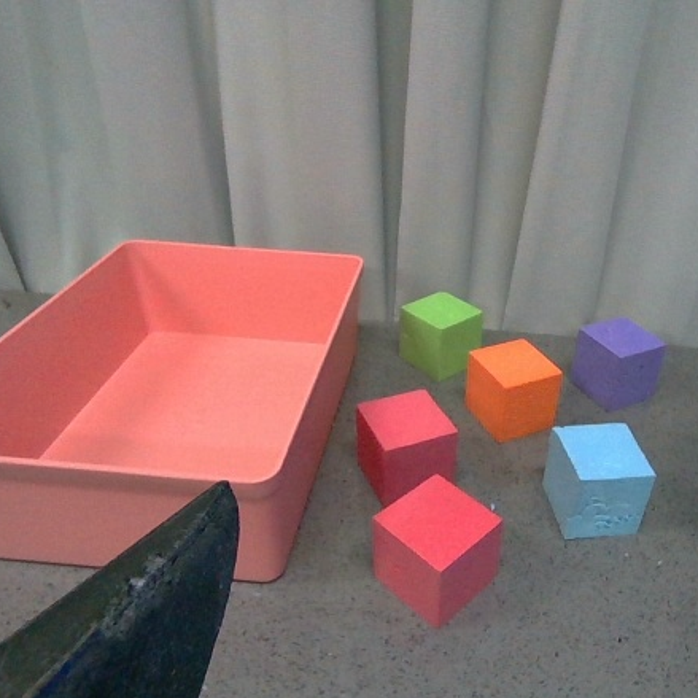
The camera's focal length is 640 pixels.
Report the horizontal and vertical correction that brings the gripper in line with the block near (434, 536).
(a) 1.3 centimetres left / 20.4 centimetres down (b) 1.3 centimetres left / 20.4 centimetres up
(a) 1.3 centimetres left / 20.4 centimetres down
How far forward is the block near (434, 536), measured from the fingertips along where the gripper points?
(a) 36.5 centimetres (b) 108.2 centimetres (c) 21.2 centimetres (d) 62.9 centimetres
(c) 21.2 centimetres
